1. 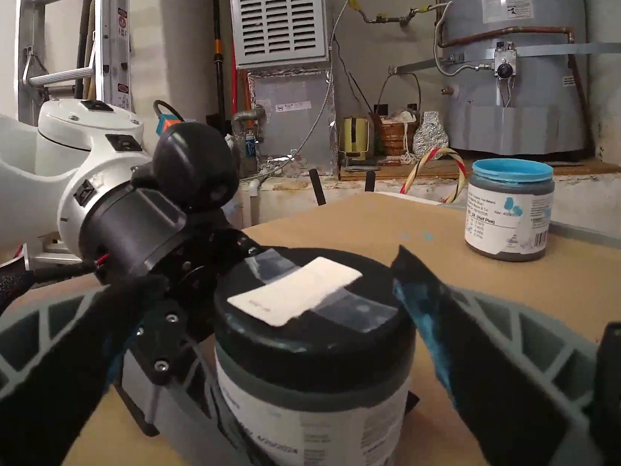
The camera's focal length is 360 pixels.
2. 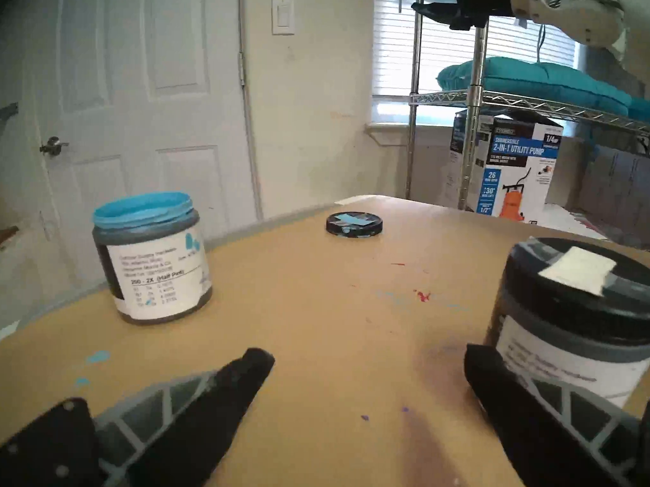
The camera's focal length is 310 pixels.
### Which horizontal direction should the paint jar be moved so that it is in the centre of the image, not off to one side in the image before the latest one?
Left

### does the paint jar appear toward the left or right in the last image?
Left

